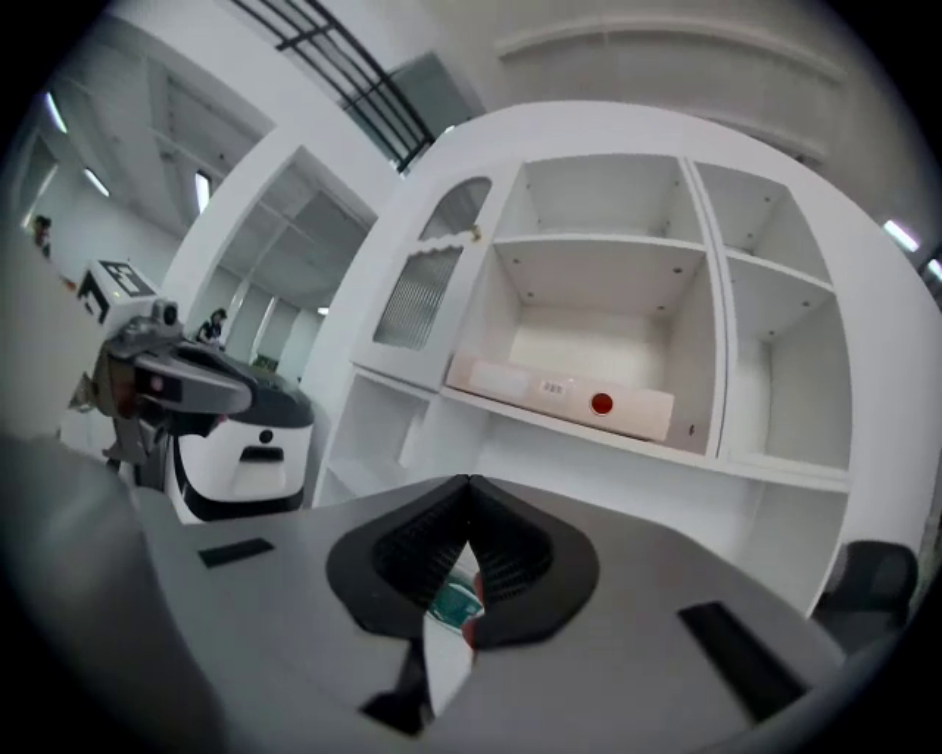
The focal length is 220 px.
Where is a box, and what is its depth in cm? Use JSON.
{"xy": [567, 395], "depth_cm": 26.5}
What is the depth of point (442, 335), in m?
0.378
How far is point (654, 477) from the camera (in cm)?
36.2
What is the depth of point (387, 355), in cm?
43.5
